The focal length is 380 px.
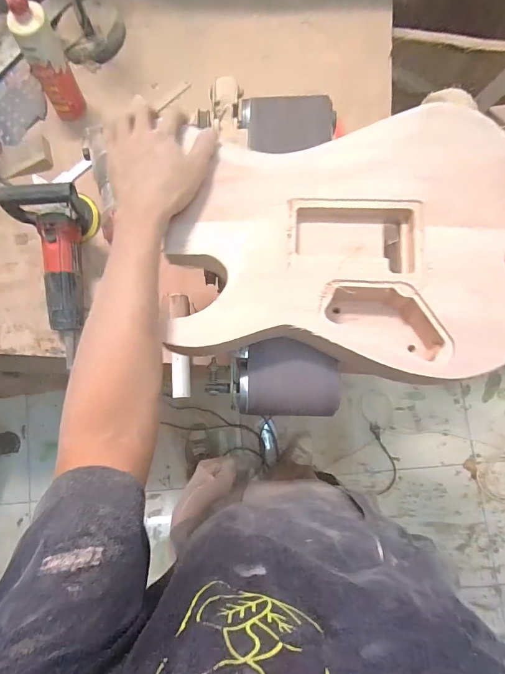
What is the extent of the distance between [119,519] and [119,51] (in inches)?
38.22

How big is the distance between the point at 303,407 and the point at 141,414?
19.4 cm

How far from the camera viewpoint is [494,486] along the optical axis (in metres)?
1.352

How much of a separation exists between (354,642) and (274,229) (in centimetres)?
36.4

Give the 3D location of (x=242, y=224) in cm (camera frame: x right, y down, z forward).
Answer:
(-1.4, -11.8, 42.7)

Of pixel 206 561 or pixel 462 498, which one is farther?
pixel 462 498

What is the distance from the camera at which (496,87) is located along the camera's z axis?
33.04 inches

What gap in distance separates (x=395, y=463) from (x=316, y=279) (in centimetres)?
115.4

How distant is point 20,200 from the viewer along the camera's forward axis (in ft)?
1.988

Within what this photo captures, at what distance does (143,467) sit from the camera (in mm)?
309

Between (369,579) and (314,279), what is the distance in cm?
27.6

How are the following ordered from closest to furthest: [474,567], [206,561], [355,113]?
[206,561] < [355,113] < [474,567]

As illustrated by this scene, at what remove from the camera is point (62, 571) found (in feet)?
0.635

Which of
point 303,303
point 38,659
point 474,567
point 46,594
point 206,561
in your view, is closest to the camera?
point 38,659

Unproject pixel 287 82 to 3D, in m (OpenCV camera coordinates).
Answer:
(0.062, -0.500, 0.828)

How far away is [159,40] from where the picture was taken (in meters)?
0.858

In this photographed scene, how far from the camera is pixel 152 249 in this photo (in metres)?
0.368

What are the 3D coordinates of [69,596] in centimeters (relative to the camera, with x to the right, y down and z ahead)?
(-10.1, 14.3, 18.5)

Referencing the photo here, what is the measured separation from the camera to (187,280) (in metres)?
0.741

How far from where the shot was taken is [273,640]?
0.199m

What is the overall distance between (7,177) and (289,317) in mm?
730

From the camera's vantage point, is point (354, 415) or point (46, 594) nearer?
point (46, 594)
